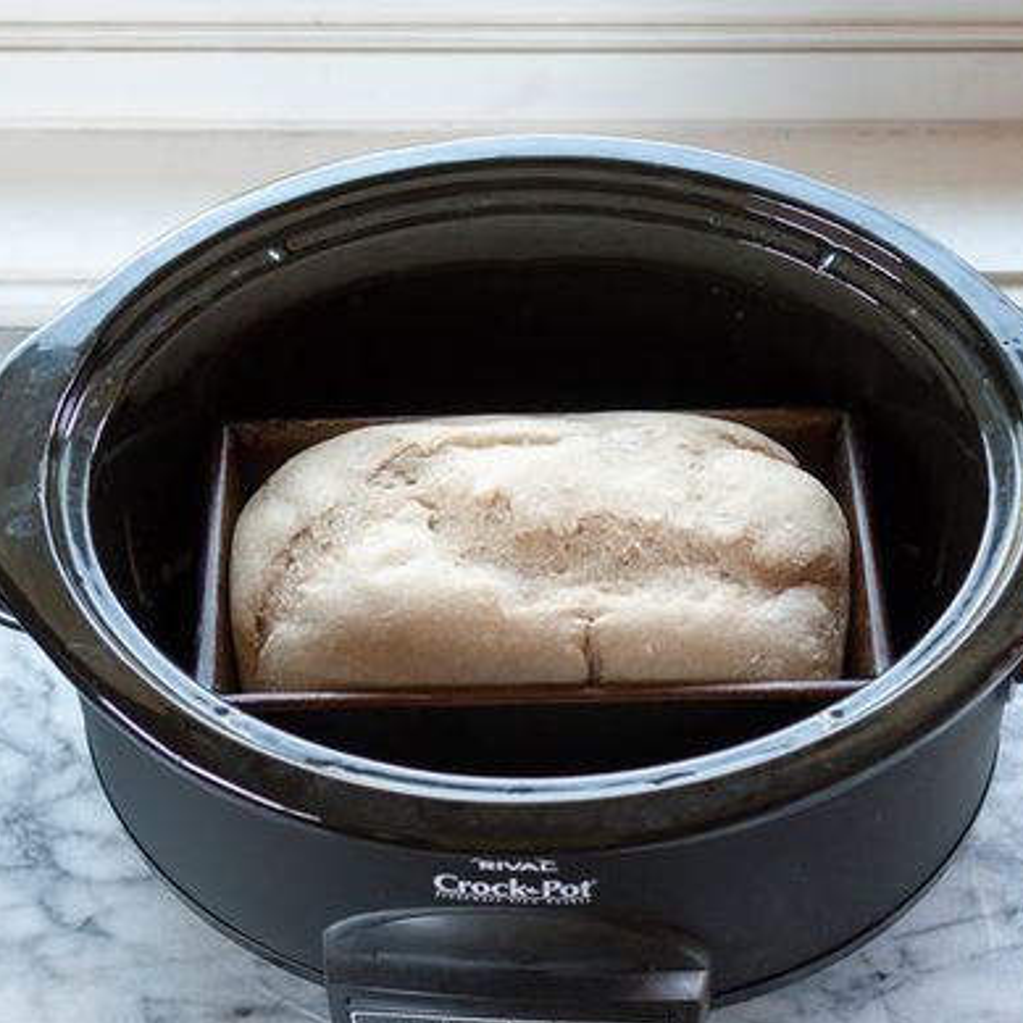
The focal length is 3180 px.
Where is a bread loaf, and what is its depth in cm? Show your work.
Pixel: (540, 556)
Edge pixels: (230, 566), (845, 550)
Span in pixels = √((845 − 230)² + (566 − 550)²) = 615 px
True span ≈ 22.1 cm
Distance = focal length × true span / span in pixels = 3180 × 22.1 / 615 = 114.3 cm
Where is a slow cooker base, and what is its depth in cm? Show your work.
Pixel: (719, 995)
Edge pixels: (151, 869), (900, 916)
Span in pixels = √((900 − 151)² + (916 − 869)²) = 750 px
True span ≈ 26.1 cm
Distance = focal length × true span / span in pixels = 3180 × 26.1 / 750 = 110.7 cm
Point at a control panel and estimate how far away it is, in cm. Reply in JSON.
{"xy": [514, 1013], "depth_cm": 103.5}
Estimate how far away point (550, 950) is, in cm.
102.9
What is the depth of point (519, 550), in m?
1.138
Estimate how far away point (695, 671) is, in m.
1.115
